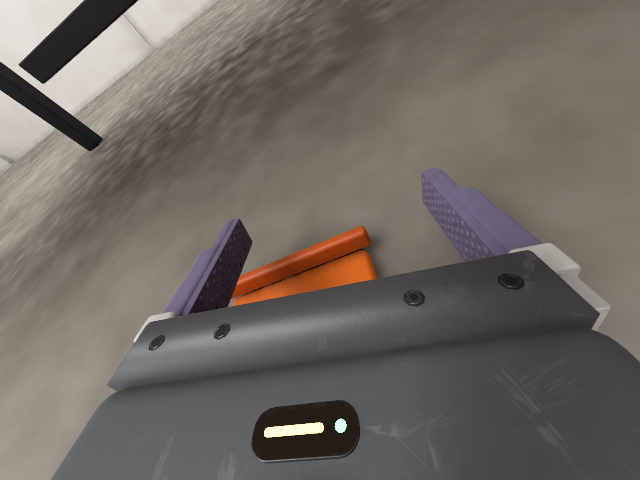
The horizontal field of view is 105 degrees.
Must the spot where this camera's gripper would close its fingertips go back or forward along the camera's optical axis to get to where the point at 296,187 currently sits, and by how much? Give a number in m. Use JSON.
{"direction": "forward", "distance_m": 0.112}

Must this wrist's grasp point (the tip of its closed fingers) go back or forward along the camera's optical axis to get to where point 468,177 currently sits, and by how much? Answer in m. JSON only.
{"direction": "forward", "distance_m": 0.028}

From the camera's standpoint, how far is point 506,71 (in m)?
0.22

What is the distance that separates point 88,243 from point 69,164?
0.89 meters

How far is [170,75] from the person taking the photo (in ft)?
3.48

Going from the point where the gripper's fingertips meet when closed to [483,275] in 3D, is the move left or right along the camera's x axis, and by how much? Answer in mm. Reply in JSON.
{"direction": "right", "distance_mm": 33}

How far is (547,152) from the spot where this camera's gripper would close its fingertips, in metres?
0.15

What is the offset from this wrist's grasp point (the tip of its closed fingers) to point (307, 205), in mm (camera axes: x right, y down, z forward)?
(-18, -15, 90)

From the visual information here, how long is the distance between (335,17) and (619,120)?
1.746 ft

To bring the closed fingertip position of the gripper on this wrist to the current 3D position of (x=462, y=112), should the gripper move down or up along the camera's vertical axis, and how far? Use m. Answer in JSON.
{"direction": "up", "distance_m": 0.093}

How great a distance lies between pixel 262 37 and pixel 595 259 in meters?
0.85

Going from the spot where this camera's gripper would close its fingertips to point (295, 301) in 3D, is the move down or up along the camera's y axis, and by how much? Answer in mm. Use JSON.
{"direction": "down", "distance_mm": 35}

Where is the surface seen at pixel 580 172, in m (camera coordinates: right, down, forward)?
(0.157, -0.041, 0.149)

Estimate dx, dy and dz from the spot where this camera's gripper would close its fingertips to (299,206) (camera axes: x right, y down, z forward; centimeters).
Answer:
(-2.6, -1.5, 9.4)

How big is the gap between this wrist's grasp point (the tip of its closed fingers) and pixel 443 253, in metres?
0.08

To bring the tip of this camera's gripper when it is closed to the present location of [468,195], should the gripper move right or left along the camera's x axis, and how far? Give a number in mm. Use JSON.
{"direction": "right", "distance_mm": 58}

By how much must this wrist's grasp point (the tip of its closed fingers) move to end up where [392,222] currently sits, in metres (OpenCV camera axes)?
(0.050, 0.005, 0.037)

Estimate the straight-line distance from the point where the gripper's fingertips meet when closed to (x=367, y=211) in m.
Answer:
0.06

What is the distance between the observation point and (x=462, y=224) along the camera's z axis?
95 millimetres

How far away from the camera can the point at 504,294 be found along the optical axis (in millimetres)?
52
